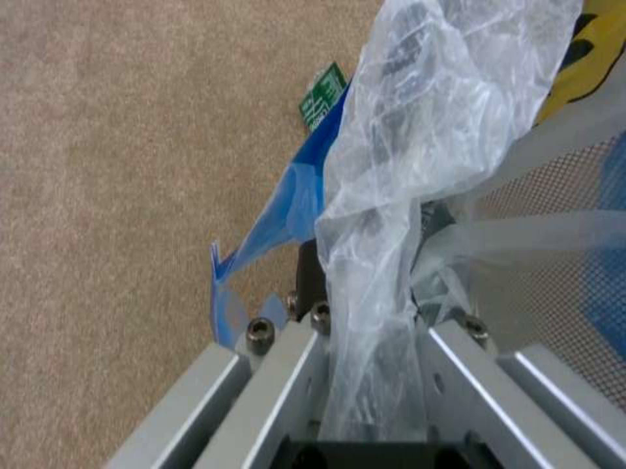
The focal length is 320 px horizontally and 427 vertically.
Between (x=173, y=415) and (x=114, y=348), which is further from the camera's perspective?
(x=114, y=348)

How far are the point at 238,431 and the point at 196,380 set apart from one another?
1.6cm

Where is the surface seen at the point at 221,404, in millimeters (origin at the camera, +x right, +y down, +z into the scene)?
(-22, 30, 75)

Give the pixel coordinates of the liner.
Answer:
(424,131)

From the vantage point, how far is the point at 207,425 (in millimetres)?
70

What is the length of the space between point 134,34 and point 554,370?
52.0 centimetres

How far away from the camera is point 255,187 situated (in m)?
0.394

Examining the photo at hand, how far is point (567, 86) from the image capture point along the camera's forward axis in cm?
14.9

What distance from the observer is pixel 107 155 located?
37.7cm

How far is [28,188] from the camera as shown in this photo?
35.2 cm

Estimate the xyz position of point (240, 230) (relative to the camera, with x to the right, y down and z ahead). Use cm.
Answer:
(-8.5, -0.5, 37.5)

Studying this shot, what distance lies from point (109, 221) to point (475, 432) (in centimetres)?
39.2

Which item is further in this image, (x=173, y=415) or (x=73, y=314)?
(x=73, y=314)

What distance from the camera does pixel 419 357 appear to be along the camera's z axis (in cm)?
9.7

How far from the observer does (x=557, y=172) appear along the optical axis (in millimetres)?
194

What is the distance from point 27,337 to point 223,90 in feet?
0.987

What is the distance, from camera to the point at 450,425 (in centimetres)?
8.4

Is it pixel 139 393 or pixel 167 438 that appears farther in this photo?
pixel 139 393
